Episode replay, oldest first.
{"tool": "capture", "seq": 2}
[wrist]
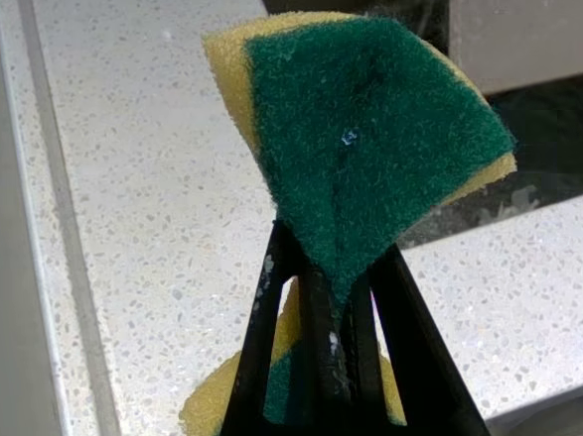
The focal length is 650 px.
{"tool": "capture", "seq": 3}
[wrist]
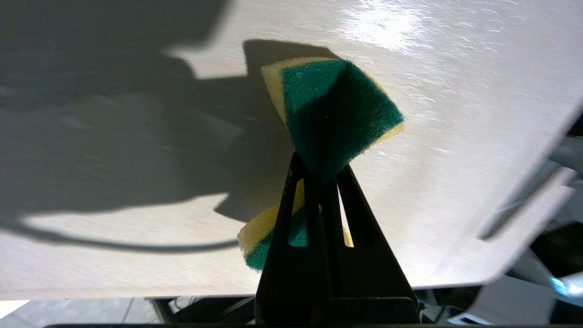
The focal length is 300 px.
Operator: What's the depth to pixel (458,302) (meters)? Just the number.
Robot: 0.453
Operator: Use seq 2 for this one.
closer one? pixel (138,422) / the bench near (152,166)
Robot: pixel (138,422)
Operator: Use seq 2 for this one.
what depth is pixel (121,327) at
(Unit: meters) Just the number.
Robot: 0.332
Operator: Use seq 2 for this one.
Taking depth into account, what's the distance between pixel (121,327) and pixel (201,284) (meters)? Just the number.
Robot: 0.047
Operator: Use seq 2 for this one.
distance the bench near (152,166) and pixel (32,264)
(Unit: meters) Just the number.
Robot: 0.092
